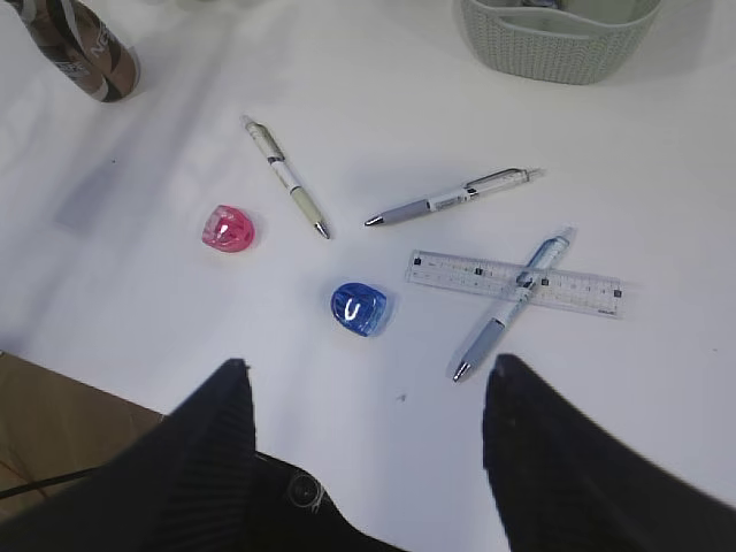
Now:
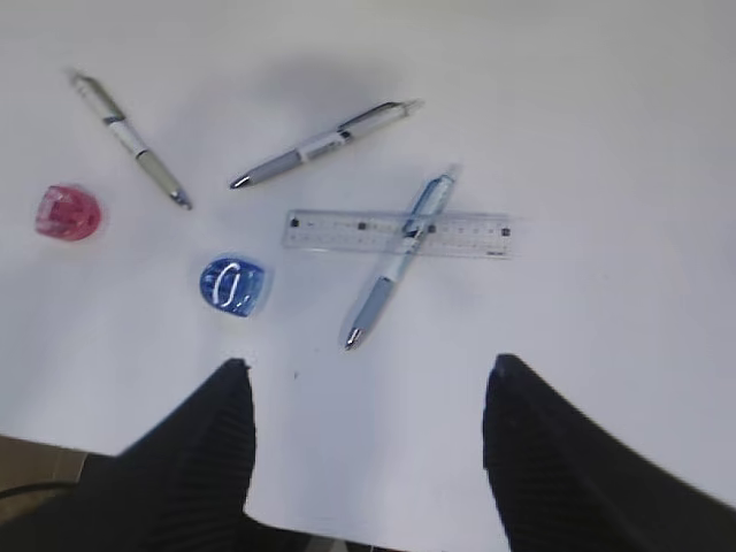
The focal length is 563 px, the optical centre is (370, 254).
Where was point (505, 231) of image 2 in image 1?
[617, 293]
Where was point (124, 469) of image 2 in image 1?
on the gripper
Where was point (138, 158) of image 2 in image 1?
[292, 192]
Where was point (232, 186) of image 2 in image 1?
[367, 224]
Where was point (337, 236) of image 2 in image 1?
[455, 277]
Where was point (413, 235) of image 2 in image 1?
[526, 285]
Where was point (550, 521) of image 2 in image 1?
on the gripper
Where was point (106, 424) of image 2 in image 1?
hidden
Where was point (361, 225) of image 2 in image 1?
[478, 271]
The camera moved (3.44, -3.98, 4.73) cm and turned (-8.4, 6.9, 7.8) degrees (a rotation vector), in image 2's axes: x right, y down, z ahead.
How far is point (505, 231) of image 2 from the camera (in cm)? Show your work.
Same point in image 1: (617, 293)
Lens distortion: small
Without the rotation = (617, 293) rotated by (8.4, -6.9, -7.8) degrees = (538, 182)
Shift in y = 182 - 231 = -49 px
Pixels from centre = 182 - 254 = -72 px
Depth = (focal length * move down - pixels from centre * move ahead) / shift = (563 * (-3.98) - (-72) * 4.73) / (-49) = (-2240.74 - (-340.56)) / (-49) = -1900.18 / (-49) = 38.8 cm
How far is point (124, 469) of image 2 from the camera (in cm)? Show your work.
Same point in image 1: it moves with the camera, so can't triangulate
Estimated depth ~ 7.7 cm
